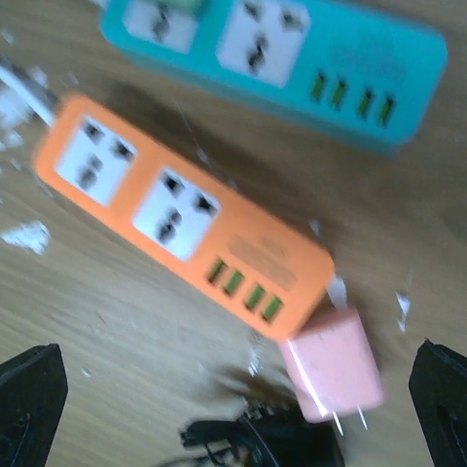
Which is closer to the hand's fingertips, the orange power strip at pixel (243, 258) or the teal power strip at pixel (351, 72)?
the orange power strip
Distance between end-effector fingertips and the pink plug at pixel (328, 357)?
approximately 9.5cm
